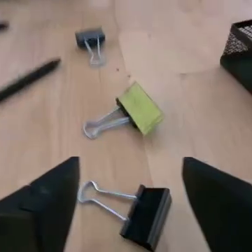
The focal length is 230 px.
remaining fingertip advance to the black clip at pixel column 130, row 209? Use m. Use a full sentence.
In the gripper's forward direction, the gap from the tips to the black clip at pixel column 130, row 209 measures 0.016m.
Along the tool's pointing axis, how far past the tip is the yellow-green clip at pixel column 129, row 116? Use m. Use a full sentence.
Projected onto the approach axis, the distance from the fingertips to the yellow-green clip at pixel column 129, row 116 comes to 0.078m.
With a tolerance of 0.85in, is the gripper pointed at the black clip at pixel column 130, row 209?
nope
